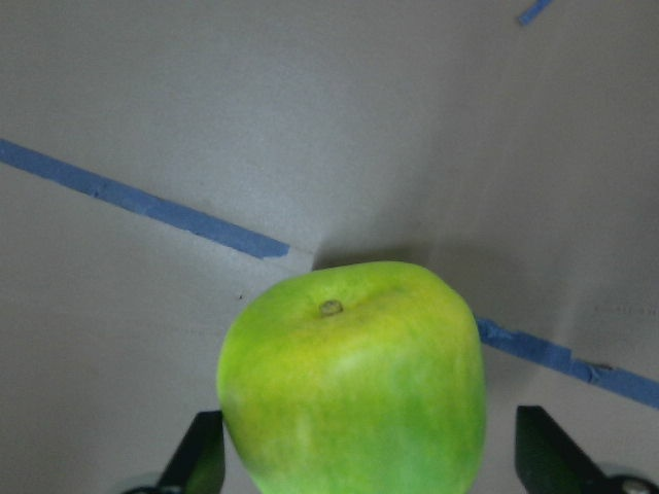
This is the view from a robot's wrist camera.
the spot at (623, 452) camera distance: 178 mm
the spot at (96, 388) distance to camera: 228 mm
sensor-to-spot at (76, 459) distance: 247 mm
estimated depth of the spot at (591, 130): 148 mm
the spot at (197, 201) distance to camera: 186 mm
z offset the spot at (33, 358) from the spot at (563, 391): 56 mm
